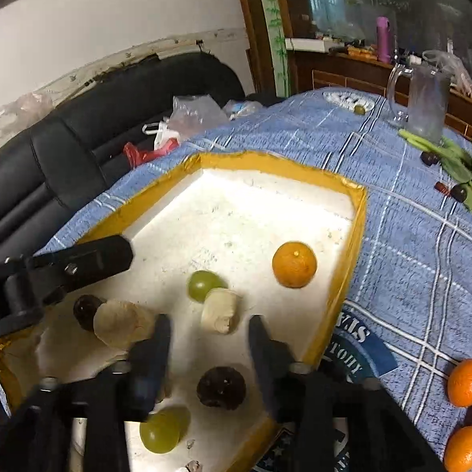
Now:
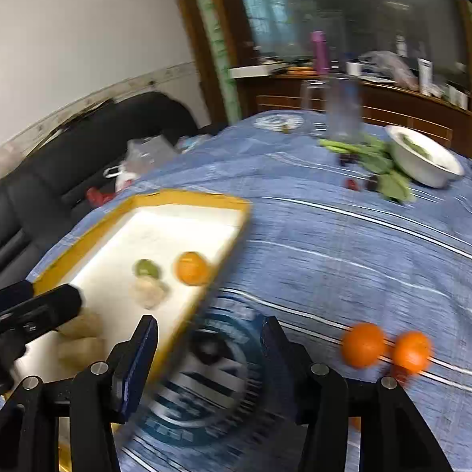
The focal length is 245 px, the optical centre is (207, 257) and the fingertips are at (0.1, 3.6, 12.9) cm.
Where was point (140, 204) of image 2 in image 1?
[207, 165]
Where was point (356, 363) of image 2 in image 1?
[459, 401]
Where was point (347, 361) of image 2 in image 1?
[451, 398]
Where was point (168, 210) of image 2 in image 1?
[247, 178]
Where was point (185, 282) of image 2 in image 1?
[287, 282]
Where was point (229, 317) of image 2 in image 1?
[340, 337]
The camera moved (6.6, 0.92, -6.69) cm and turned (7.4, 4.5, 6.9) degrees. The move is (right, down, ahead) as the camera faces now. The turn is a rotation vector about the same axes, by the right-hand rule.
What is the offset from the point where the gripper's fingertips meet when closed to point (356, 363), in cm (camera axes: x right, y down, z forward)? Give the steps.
In image 1: (459, 401)
Lens distortion: too large to triangulate
Estimated depth: about 13.6 cm
Right of the camera: about 10.4 cm
Down from the camera: about 7.4 cm
Offset = (right, down, depth) - fingertips = (10.4, 7.4, 13.6) - (0.1, 3.6, 12.9) = (10.3, 3.8, 0.7) cm
Would the fingertips close on that exact spot? no
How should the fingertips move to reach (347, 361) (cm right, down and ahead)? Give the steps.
In image 1: (451, 398)
Lens distortion: too large to triangulate
Estimated depth: about 14.5 cm
Right of the camera: about 10.1 cm
Down from the camera: about 7.6 cm
Offset = (right, down, depth) - fingertips = (10.1, 7.6, 14.5) - (0.1, 3.6, 12.9) = (10.0, 4.0, 1.6) cm
Would the fingertips close on that exact spot? no
